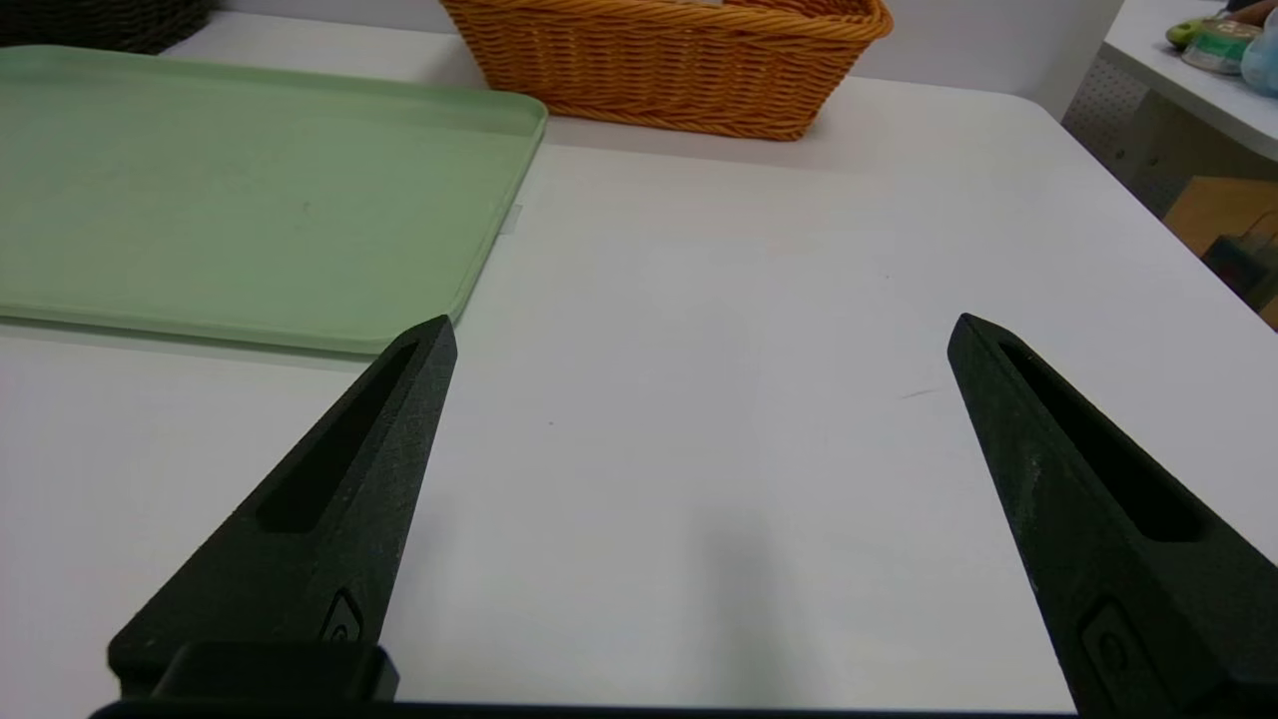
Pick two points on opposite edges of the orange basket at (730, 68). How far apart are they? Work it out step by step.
True size: about 23.9 cm
Opposite edges: (483, 69), (848, 69)
Size in the image = 848 - 483 = 365 px
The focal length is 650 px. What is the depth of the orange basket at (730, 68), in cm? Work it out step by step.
Depth = focal length * true size / size in the image = 650 * 23.9 / 365 = 42.6 cm
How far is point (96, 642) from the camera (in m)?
0.17
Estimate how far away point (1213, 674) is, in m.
0.06
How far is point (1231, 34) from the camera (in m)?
0.60
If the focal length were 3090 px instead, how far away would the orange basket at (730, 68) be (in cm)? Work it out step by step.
Depth = focal length * true size / size in the image = 3090 * 23.9 / 365 = 202.3 cm
